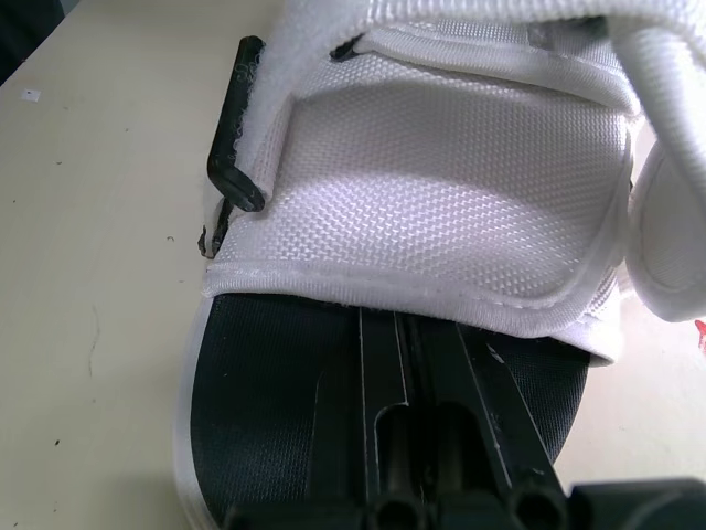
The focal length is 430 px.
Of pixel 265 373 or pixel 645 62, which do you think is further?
pixel 265 373

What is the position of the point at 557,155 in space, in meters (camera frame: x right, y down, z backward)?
(0.042, -0.023, -0.089)

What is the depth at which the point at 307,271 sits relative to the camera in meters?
0.080

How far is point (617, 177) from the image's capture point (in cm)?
9.2

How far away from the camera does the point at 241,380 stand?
88mm

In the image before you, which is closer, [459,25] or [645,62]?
[645,62]

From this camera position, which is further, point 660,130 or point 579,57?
point 579,57

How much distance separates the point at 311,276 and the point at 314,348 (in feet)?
0.050

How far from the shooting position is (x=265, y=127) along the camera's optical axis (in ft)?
0.265

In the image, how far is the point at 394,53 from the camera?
9.3 centimetres

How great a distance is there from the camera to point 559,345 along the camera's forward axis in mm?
83

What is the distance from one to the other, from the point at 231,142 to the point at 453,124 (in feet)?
0.150

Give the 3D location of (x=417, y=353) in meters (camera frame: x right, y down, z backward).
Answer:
(0.010, 0.014, -0.068)

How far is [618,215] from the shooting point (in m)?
0.089

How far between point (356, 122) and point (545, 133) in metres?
0.040

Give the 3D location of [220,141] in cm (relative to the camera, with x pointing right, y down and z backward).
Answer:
(-2.5, -2.3, -8.0)

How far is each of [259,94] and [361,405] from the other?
5.8 centimetres

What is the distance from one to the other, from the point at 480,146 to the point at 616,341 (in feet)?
0.155

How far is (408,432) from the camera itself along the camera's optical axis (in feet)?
0.202

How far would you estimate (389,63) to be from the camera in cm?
9.5

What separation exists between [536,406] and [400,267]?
3.8cm
